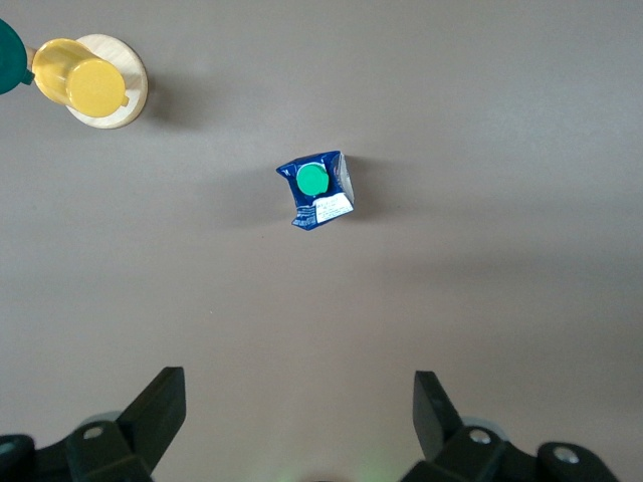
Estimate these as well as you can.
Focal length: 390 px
Query: For the quickest grab of the yellow plastic cup, should the gripper parked at the left or right edge of the picture be used?
Result: Left.
Query: To separate the yellow plastic cup from the green cap at (x=313, y=178) by inserting the gripper between them, on which side of the green cap at (x=313, y=178) does it enter in the image, right or left?
Result: Left.
